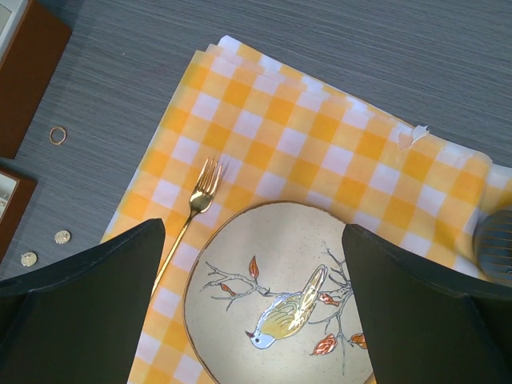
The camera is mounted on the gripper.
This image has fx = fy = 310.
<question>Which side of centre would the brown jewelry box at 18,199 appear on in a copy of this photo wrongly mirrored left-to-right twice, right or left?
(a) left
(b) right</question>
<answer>a</answer>
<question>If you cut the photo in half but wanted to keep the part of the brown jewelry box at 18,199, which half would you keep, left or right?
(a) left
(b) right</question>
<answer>a</answer>
